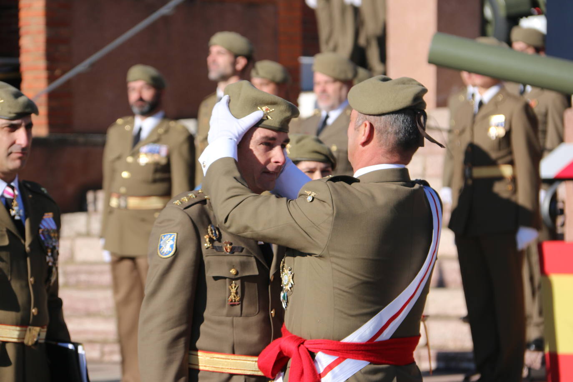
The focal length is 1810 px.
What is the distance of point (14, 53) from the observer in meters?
23.9

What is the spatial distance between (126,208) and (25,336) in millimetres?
6361

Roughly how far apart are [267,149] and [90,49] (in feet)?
46.5

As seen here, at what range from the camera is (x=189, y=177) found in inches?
521

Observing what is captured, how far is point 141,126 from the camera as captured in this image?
13.7m

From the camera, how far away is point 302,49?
1200 inches

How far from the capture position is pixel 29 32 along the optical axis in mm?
19297

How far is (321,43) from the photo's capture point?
26.6 metres

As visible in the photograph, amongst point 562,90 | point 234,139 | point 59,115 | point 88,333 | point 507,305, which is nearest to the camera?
point 562,90

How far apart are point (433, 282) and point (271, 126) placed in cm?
844

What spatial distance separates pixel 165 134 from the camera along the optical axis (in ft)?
44.1

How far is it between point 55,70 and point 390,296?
569 inches

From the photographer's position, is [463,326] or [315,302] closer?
[315,302]

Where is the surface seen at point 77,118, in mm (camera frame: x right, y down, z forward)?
(-2307, -803, 19922)

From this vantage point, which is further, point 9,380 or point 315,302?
point 9,380

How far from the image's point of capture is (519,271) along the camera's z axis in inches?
456

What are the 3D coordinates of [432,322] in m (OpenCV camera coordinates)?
(1.09, 0.99, 13.49)

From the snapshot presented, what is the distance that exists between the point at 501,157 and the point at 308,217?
6576mm

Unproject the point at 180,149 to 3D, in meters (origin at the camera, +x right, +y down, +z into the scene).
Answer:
(-0.78, -0.31, 13.24)

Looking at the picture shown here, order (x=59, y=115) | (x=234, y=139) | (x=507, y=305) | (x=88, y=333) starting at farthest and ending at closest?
(x=59, y=115) > (x=88, y=333) > (x=507, y=305) > (x=234, y=139)

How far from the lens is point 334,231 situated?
5254 millimetres

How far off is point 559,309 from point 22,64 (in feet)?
46.0

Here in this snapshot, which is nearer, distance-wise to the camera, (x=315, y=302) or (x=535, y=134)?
(x=315, y=302)
